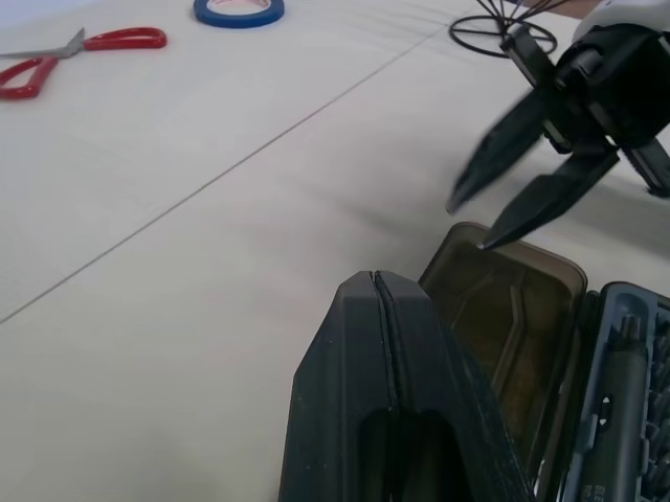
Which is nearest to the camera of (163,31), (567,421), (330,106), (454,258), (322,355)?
(322,355)

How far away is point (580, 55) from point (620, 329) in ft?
0.427

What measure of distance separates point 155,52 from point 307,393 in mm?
469

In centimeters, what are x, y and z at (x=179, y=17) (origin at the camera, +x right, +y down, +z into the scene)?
(-18.8, -28.8, 49.7)

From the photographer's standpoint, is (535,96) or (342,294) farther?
(535,96)

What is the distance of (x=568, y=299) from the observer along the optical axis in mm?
218

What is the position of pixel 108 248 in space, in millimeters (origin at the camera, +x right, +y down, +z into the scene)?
(-133, -3, 242)

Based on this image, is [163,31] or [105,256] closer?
[105,256]

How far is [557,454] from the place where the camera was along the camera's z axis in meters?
0.164

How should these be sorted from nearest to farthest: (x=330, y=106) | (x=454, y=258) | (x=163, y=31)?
(x=454, y=258) → (x=330, y=106) → (x=163, y=31)

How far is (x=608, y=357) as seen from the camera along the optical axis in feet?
0.615

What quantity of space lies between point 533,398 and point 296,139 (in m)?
0.239

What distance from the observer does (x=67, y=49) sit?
0.418 metres

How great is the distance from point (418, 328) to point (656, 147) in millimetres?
176

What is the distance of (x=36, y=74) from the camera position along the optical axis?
37.5 centimetres

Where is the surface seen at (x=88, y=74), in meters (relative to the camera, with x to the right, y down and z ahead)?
(-0.235, -0.172, 0.391)

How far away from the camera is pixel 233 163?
0.299 meters

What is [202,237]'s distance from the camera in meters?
0.247

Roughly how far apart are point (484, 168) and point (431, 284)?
6.7cm

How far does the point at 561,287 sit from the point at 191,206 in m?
0.225

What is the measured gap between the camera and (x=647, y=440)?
6.48 inches

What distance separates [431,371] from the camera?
6.1 centimetres

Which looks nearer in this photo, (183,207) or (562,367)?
(562,367)
